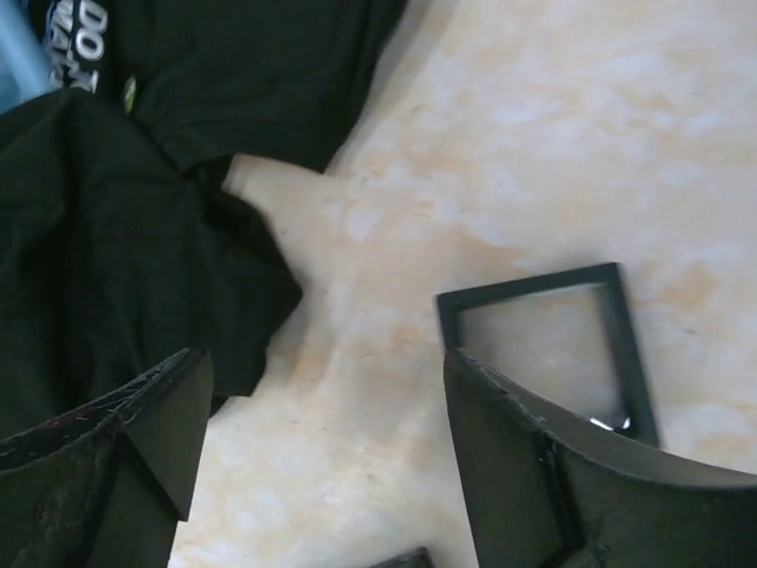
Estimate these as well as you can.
In the left-right direction, how far is the soft black cloth garment near (x=98, y=265) from the fingers?
It's 10.8 cm to the left.

